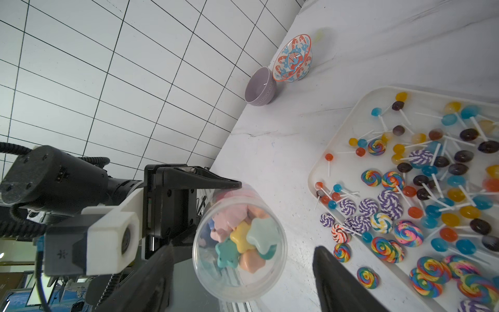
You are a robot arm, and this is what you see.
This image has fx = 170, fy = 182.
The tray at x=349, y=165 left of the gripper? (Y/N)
N
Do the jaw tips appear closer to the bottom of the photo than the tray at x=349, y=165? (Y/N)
Y.
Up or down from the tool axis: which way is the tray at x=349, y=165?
It's down in the gripper's frame.
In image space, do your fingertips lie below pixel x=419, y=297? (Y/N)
N.
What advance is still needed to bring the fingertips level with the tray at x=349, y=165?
Something like 0.219 m.
